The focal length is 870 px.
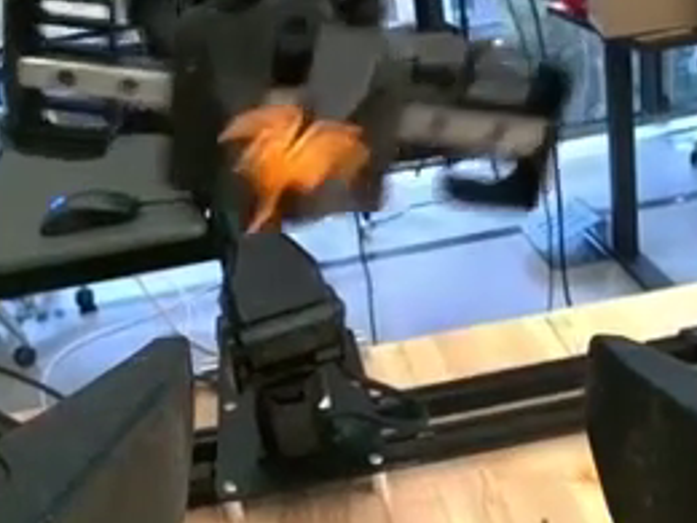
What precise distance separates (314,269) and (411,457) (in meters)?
0.159

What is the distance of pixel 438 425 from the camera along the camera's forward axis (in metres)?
0.682

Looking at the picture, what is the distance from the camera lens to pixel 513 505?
0.602 metres

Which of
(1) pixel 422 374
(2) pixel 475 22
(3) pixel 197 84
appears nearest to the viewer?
(3) pixel 197 84

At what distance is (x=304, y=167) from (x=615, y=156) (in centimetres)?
257.7

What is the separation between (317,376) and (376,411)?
2.48 inches

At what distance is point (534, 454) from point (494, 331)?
0.584ft

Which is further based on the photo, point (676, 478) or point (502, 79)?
point (502, 79)

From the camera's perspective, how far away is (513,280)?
2.737m

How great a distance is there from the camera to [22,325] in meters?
2.993

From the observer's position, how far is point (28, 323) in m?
3.013

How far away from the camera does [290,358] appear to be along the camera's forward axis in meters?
0.624

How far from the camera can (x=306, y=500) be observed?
638mm

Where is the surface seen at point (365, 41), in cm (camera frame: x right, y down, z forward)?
(0.5, -7.1, 27.5)

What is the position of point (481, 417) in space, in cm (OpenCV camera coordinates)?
(10.2, 11.9, 68.2)

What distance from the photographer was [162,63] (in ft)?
0.936

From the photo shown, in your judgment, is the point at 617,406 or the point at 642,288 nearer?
the point at 617,406

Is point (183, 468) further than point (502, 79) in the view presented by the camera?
No

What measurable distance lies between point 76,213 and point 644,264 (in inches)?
83.60

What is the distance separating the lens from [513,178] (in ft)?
0.992

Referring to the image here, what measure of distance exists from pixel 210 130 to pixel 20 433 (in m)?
0.198

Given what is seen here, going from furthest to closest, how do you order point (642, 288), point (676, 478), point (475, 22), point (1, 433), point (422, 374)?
point (475, 22), point (642, 288), point (422, 374), point (1, 433), point (676, 478)

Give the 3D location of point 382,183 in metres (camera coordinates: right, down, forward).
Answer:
(0.011, -0.026, 0.283)
